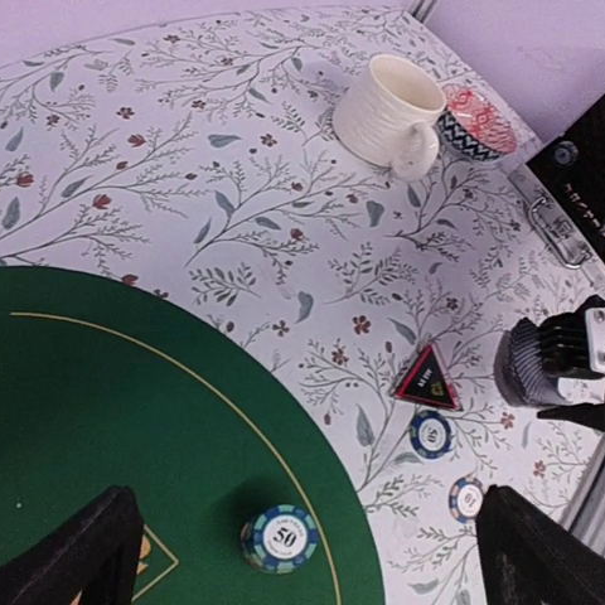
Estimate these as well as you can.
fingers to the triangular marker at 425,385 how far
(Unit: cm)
26.1
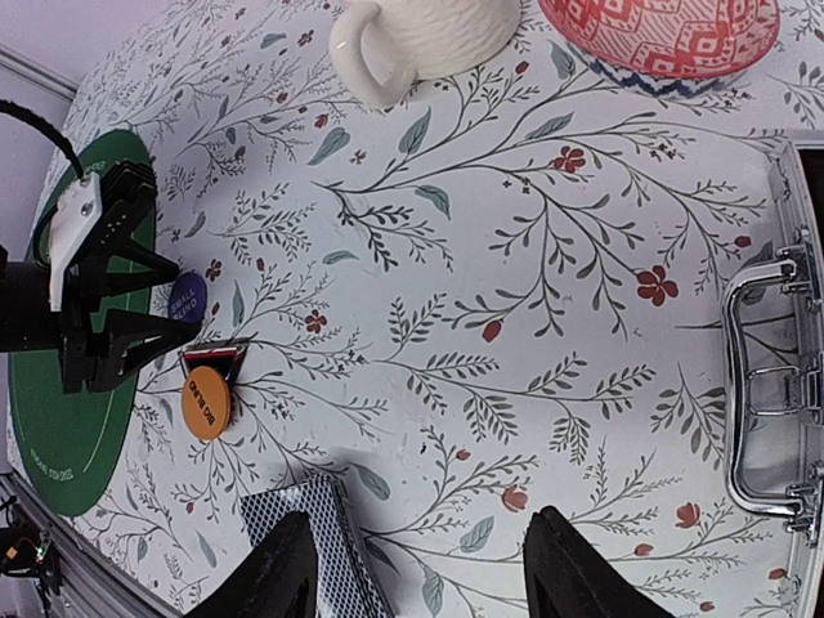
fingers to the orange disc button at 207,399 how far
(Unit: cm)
20.9
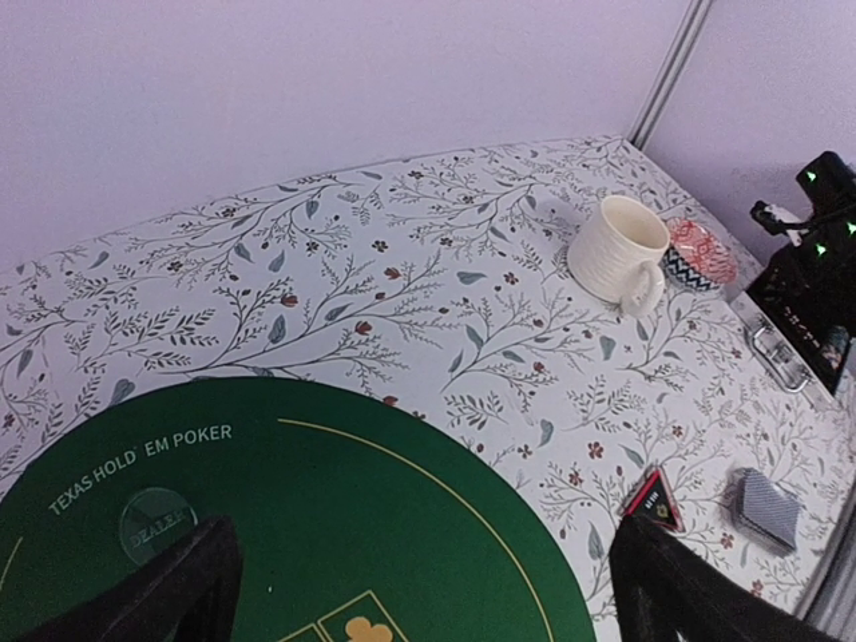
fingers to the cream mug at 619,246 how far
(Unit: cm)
41.0
